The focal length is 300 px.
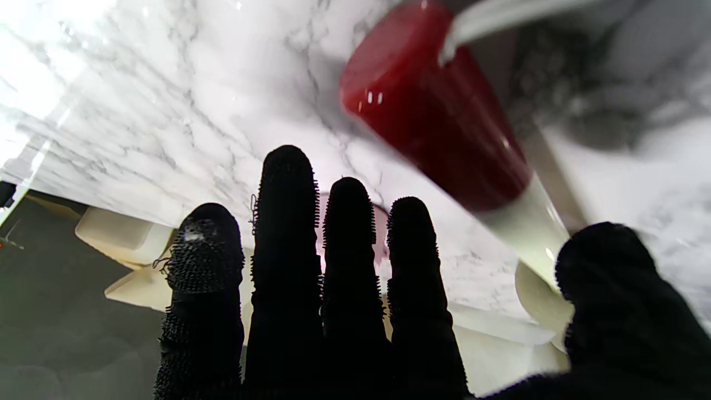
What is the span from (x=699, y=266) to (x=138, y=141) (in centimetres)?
36.9

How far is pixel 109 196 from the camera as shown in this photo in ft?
1.306

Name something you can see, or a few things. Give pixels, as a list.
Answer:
- handle [534, 234]

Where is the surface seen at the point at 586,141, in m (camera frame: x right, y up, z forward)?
(0.087, 0.022, 0.109)

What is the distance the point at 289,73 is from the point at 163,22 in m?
0.046

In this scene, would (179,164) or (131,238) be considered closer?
(179,164)

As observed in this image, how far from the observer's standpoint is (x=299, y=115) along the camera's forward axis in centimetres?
13.6

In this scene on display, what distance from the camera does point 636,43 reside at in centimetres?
7.4

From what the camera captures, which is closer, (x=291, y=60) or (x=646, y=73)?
(x=646, y=73)

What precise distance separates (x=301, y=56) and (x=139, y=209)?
435 millimetres

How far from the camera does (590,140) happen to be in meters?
0.108

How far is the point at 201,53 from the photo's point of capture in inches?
4.50

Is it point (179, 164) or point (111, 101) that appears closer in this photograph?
point (111, 101)

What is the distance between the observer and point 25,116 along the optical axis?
8.36 inches

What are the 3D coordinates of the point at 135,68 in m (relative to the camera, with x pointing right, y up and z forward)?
(-0.094, 0.060, 0.132)

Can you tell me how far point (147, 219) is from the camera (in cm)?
48.1

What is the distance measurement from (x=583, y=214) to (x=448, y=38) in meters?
0.126

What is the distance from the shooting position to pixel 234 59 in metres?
0.113
